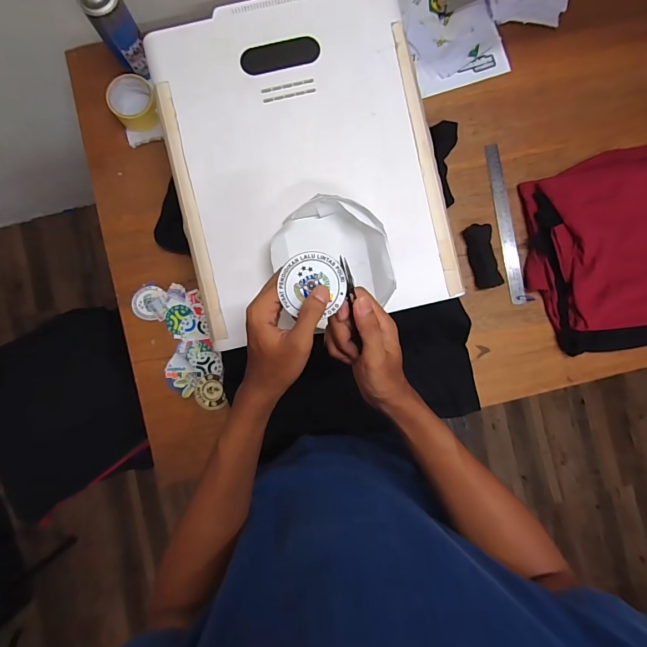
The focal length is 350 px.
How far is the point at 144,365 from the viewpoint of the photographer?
2.252ft

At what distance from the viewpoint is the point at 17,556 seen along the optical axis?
1327mm

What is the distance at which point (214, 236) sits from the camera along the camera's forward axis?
0.53 meters

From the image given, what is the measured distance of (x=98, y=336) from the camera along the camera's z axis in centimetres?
94.0

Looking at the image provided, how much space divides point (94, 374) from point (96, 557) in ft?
3.44

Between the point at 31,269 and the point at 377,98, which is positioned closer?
the point at 377,98

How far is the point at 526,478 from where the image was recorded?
1.55m

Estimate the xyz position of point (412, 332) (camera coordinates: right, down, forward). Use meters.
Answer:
(0.171, 0.017, 0.701)

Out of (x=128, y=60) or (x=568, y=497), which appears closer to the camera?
(x=128, y=60)

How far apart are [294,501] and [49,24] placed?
1923 mm

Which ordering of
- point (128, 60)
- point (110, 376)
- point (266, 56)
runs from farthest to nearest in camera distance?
point (110, 376) > point (128, 60) > point (266, 56)

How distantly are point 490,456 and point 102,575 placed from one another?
170.4 centimetres

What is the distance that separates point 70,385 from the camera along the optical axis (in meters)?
0.92

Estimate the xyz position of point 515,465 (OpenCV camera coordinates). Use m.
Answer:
(0.799, 0.589, 1.545)

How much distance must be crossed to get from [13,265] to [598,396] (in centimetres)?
254.4

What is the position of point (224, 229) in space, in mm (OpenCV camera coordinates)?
(-154, -147, 537)

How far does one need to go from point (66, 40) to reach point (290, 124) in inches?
61.57

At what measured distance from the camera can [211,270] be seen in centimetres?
53.4

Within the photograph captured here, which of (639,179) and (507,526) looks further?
(639,179)

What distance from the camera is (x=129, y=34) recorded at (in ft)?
1.95

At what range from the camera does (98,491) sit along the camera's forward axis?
143.8 centimetres

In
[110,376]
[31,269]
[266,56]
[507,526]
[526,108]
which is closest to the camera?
[507,526]

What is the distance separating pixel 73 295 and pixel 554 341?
167.4 centimetres
